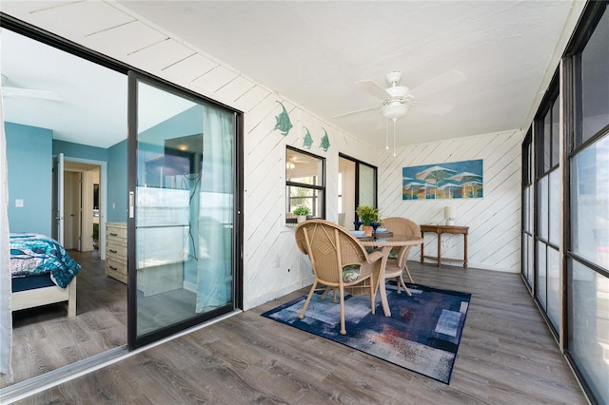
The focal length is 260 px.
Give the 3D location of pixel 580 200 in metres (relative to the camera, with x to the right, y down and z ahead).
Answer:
(1.82, -0.02, 1.71)

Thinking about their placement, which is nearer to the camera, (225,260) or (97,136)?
(225,260)

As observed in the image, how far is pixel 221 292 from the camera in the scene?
2.73 metres

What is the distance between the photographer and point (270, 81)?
299cm

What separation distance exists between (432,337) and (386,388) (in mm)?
866

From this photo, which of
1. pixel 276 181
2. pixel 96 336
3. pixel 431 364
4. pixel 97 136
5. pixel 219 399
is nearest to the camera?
pixel 219 399

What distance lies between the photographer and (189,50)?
233 centimetres

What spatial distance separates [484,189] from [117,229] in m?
6.45

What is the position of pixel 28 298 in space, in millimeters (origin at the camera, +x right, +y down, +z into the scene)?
(-2613, 913, 2453)

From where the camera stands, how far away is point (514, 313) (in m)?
2.76

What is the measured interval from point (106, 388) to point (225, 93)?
8.31 feet

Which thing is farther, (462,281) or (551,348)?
(462,281)

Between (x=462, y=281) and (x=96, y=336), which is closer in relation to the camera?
(x=96, y=336)

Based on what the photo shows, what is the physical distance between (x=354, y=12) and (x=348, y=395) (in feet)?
8.48

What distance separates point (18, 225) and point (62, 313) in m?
2.67

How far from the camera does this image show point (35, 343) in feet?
6.94

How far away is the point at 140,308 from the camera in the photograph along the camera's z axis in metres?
2.08

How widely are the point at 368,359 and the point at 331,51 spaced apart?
8.58ft

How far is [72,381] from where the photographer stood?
165 cm

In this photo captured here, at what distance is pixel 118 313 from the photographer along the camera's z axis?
9.02 feet

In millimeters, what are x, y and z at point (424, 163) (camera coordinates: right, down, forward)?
(2600, -853, 5605)

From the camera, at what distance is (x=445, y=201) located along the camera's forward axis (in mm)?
5379

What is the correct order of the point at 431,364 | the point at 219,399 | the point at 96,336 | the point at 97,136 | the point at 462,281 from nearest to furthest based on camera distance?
the point at 219,399
the point at 431,364
the point at 96,336
the point at 462,281
the point at 97,136
